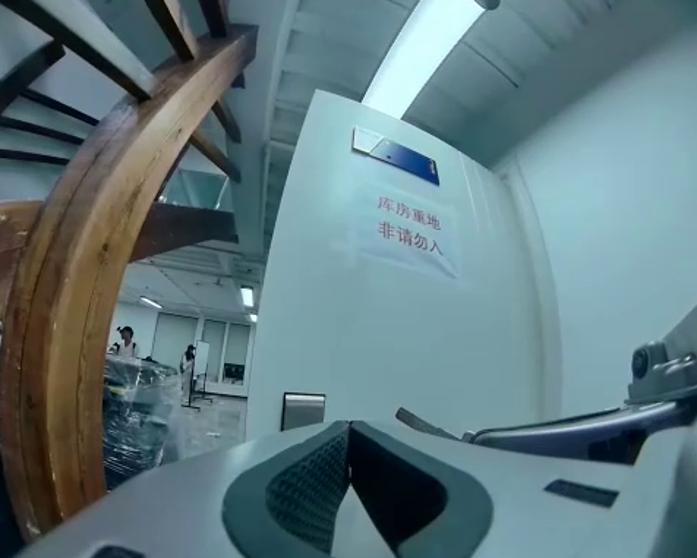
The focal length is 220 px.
<question>What depth does the camera see the lock plate seen at <303, 410> at? No need to be exact. Say it as you would aloud.</question>
<answer>Three hundred twelve millimetres.</answer>
<question>Find the depth of the spot at pixel <258, 448>. No need to be exact. Say it as you would aloud.</question>
<answer>Sixty-six millimetres.</answer>
<question>Work out how far the lock plate seen at <303, 410> is from the spot at pixel <363, 325>. No need to be exact. Say it as you would aloud.</question>
<answer>One hundred eighty-eight millimetres.</answer>
<question>In this photo, does the spot at pixel <445, 334> lie less than 1000 millimetres from the point the shot was taken from? (yes/no)</question>
<answer>Yes.</answer>
<question>Could you figure out which of the spot at pixel <299, 211> and the spot at pixel <237, 240> is farther away?</question>
<answer>The spot at pixel <237, 240>.</answer>
<question>What's the range from the camera to the spot at pixel <363, 325>? No need to be exact. Say it as you would aloud.</question>
<answer>Four hundred ten millimetres.</answer>
<question>What's the z-distance of the spot at pixel <297, 210> from the camera? No need to be exact. Say it as you would aloud.</question>
<answer>Four hundred forty-six millimetres.</answer>
